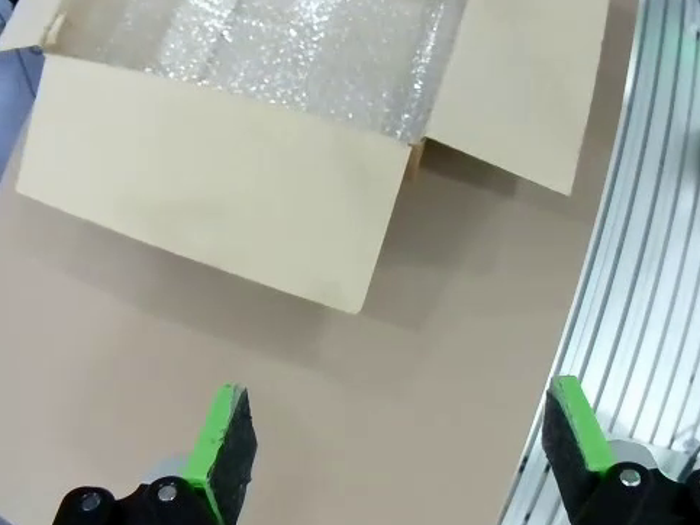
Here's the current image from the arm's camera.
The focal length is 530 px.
In camera coordinates, pixel x=212, y=299 has a depth of 46 centimetres.
Relative to the camera, pixel x=303, y=16 sits at a depth of 47 centimetres.
Depth comparison of pixel x=128, y=142 and pixel x=150, y=421: the farther is pixel x=150, y=421.
Pixel x=384, y=273 and pixel x=613, y=61 are 32 centimetres apart.
Pixel x=384, y=273 appears at a camera distance of 45 centimetres.
The distance between the camera and pixel x=613, y=61 comes out to 46 centimetres.
The camera sees pixel x=365, y=331 at a depth of 45 centimetres.
The straight-line distance between pixel x=303, y=16 and pixel x=128, y=142 is 21 centimetres.
